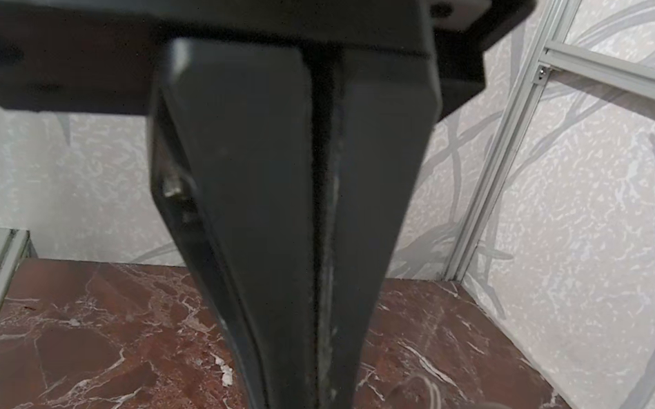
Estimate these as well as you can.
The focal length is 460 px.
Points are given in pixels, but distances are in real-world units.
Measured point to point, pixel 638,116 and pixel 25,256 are 843 mm apart.
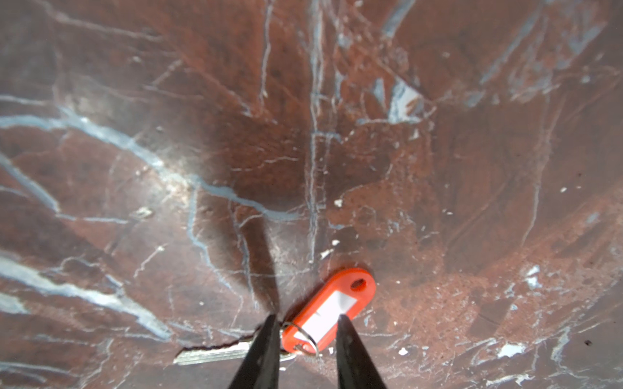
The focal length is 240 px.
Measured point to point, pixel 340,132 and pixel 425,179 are 34 mm apart.
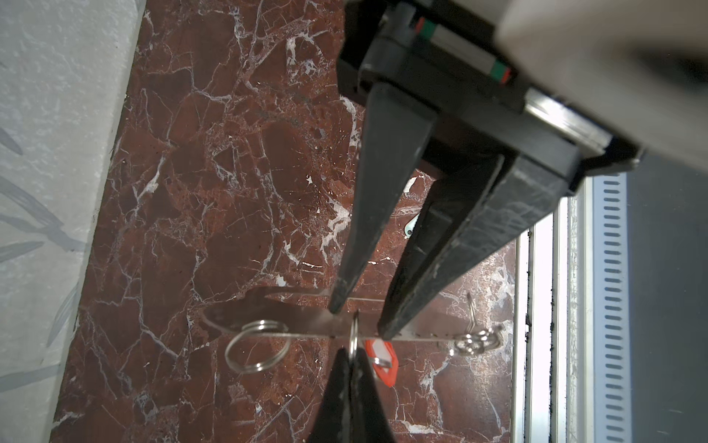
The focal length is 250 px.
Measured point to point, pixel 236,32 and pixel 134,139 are 268 mm apart.
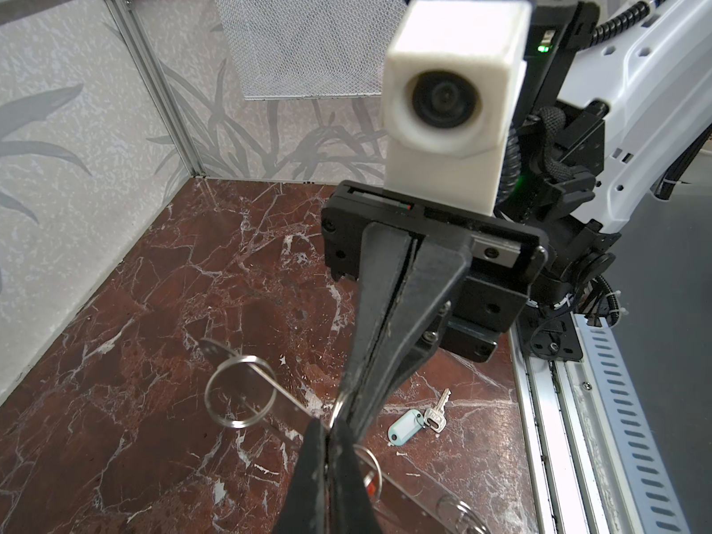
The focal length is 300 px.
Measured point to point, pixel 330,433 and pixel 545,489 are 371 mm apart.
